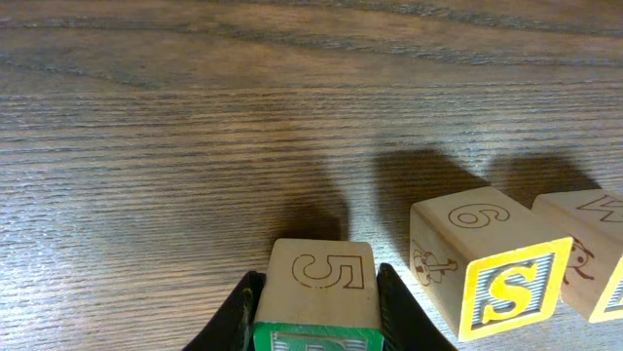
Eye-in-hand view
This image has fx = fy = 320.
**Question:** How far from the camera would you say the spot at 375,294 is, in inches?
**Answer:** approx. 3.3 inches

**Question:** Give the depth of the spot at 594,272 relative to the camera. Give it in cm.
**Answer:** approx. 9.3 centimeters

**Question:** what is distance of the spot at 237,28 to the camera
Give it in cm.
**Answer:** approx. 7.6 centimeters

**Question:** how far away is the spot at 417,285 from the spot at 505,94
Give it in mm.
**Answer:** approx. 74 millimeters

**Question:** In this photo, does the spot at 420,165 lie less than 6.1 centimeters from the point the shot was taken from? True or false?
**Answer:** false

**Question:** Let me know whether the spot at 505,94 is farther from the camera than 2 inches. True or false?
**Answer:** true

